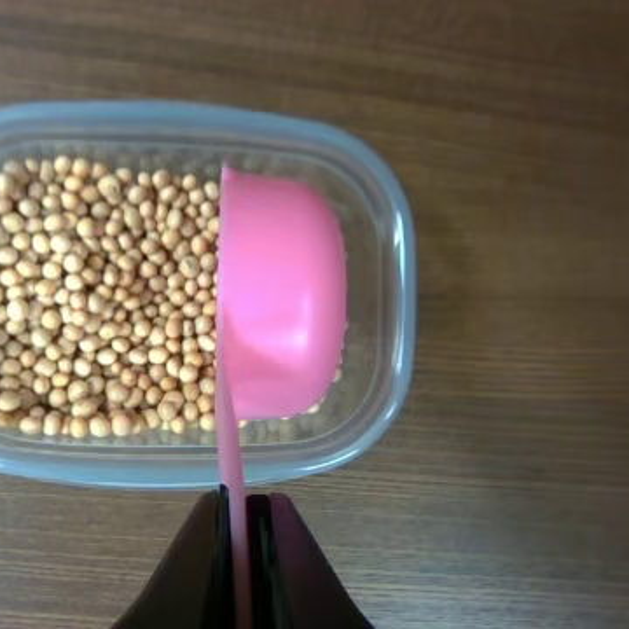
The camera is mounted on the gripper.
Question: the pink scoop broader than 70mm
Answer: no

Question: The beans vs the pink scoop, which is nearer the lens?
Answer: the pink scoop

Question: Please tell me how long the pink scoop is.
Answer: 61mm

